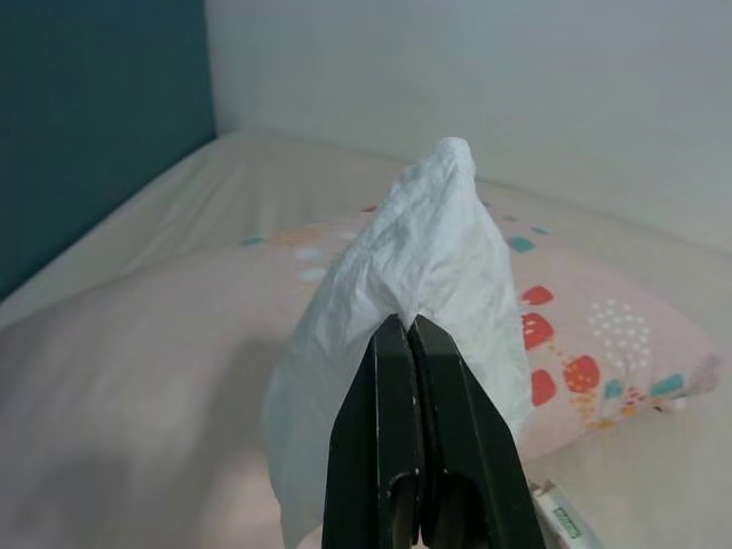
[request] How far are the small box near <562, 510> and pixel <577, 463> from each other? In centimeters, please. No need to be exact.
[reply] Around 6 cm.
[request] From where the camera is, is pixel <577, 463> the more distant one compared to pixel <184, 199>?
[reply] No.
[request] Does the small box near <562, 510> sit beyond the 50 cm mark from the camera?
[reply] No.
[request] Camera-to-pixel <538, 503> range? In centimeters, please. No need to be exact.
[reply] Around 38 cm.
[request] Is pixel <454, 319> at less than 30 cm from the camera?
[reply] Yes.
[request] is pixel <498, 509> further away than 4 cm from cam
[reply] Yes.
